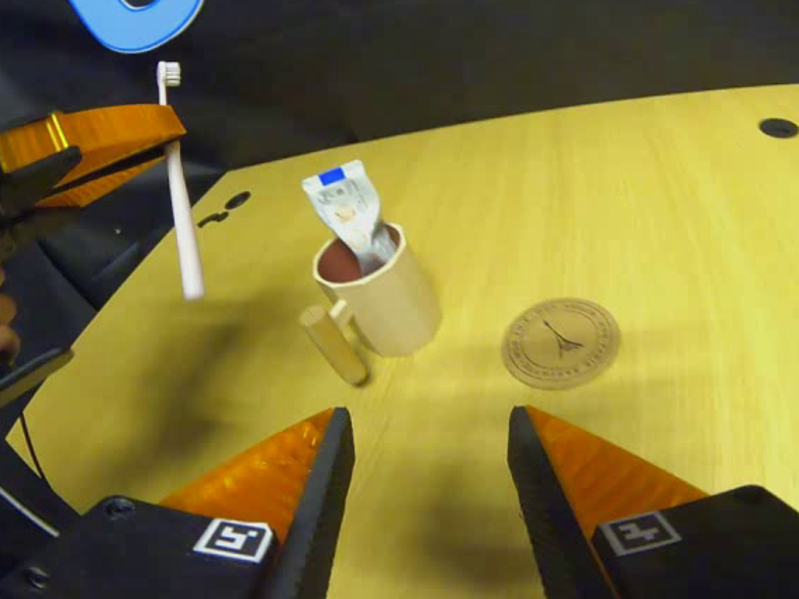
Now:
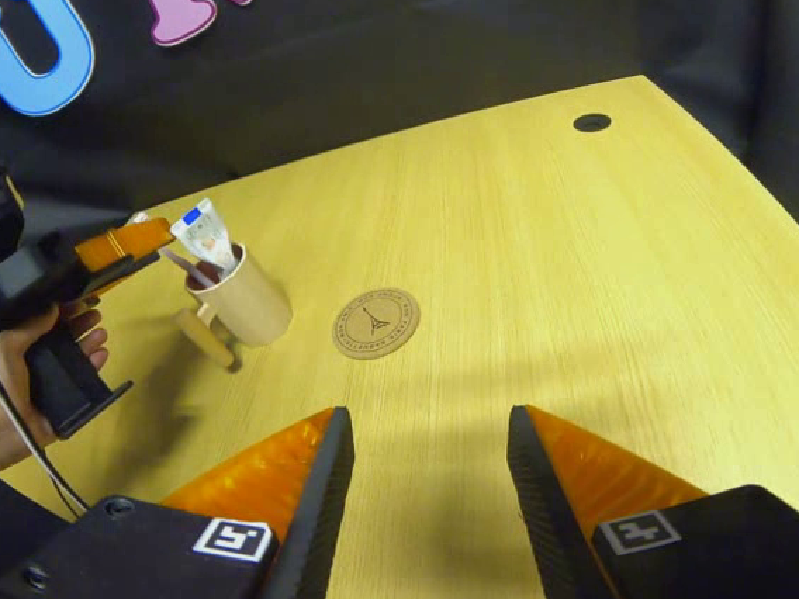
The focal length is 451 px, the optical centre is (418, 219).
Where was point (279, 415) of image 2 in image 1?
[425, 453]
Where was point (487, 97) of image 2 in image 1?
[660, 84]
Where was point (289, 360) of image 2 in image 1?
[440, 380]
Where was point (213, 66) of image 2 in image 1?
[351, 11]
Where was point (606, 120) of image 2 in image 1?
[794, 127]
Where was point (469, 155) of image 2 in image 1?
[649, 146]
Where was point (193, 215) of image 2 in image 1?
[332, 177]
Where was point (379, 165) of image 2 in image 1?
[539, 145]
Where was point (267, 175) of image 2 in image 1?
[396, 142]
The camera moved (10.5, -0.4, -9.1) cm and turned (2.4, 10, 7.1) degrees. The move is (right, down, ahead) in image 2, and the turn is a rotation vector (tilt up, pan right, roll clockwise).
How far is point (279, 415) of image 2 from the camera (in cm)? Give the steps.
Same point in image 1: (425, 453)
Lens distortion: too large to triangulate
Depth by eye ≈ 35.1 cm
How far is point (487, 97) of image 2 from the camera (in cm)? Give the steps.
Same point in image 1: (660, 84)
Lens distortion: too large to triangulate
Depth by eye ≈ 70.7 cm
